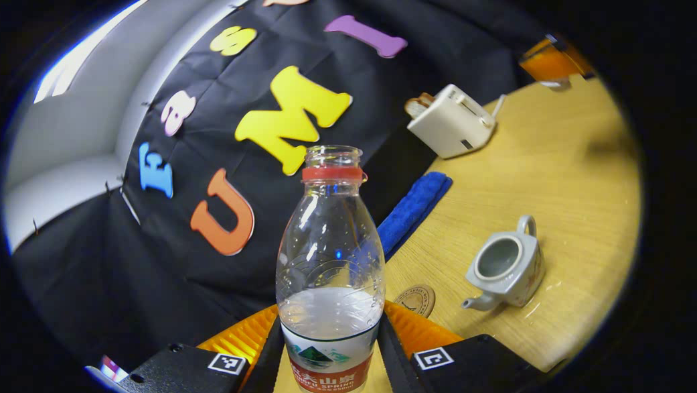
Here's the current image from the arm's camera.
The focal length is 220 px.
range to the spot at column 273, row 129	64 centimeters
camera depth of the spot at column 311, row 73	60 centimeters
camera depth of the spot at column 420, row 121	49 centimeters
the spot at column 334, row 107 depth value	62 centimeters
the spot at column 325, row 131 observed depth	63 centimeters
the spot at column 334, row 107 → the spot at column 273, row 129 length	21 centimeters
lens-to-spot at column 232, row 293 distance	70 centimeters
